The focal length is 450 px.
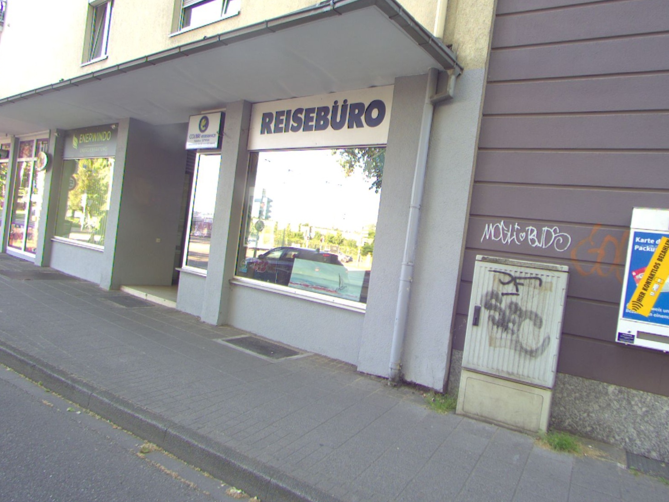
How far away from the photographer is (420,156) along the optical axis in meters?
4.49

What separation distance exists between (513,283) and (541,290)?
23 centimetres

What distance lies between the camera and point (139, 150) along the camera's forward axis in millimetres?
8920

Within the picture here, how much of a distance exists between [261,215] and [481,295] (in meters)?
3.64

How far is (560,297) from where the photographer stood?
3.54 metres

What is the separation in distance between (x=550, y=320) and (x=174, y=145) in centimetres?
816

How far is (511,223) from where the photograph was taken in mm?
4087

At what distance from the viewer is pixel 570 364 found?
3.74 m

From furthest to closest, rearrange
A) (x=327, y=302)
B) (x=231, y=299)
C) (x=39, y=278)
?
(x=39, y=278) → (x=231, y=299) → (x=327, y=302)

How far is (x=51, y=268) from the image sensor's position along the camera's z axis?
1109 centimetres

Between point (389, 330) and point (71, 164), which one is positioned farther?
point (71, 164)

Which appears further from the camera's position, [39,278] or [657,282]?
[39,278]

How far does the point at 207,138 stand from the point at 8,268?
6.36m

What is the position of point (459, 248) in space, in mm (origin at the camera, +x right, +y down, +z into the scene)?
(1207, -25, 4248)

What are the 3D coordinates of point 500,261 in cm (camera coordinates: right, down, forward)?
(144, 9, 379)

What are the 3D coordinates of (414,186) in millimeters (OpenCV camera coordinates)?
(825, -628, 4578)

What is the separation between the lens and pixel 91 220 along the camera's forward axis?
443 inches

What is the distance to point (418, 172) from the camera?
4.48 meters

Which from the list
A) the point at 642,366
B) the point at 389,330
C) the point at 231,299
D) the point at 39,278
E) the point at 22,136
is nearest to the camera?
the point at 642,366

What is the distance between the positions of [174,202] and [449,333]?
7.11 metres

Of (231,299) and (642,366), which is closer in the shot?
(642,366)

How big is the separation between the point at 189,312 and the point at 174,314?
0.23 m

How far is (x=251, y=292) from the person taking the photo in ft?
21.1
